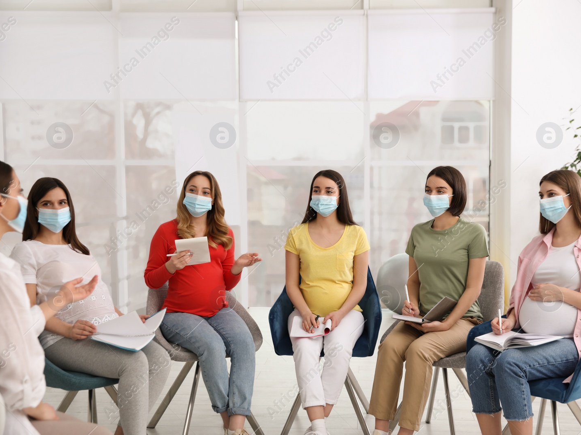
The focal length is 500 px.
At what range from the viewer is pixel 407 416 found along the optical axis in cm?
202

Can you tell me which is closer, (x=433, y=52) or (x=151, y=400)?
(x=151, y=400)

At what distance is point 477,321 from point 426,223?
525 mm

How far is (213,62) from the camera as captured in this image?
498 centimetres

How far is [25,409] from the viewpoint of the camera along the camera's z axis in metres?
1.29

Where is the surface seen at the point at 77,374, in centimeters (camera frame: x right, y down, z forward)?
(-81, 60, 193)

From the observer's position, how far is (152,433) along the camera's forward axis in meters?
2.45

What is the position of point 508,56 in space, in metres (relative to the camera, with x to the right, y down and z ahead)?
(2.03, -1.51, 4.60)

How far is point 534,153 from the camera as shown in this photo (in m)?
4.52

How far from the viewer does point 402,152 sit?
528 cm

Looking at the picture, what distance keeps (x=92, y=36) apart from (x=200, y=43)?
1.06m

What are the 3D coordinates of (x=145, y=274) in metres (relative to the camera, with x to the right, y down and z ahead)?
(-0.70, 0.28, 2.43)

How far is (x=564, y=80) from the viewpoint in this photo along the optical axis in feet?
14.7

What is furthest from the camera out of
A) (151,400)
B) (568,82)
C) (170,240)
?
(568,82)

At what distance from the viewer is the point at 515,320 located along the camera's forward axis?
2.10 metres

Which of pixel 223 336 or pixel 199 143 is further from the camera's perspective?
pixel 199 143

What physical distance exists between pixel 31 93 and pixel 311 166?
9.48 feet

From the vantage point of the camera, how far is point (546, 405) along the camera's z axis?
2.81 meters

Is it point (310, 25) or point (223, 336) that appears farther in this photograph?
point (310, 25)

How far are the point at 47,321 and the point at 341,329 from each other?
1227mm

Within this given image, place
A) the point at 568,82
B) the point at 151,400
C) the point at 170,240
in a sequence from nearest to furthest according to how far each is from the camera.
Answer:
the point at 151,400, the point at 170,240, the point at 568,82

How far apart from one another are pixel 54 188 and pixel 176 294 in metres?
0.72

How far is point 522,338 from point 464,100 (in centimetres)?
364
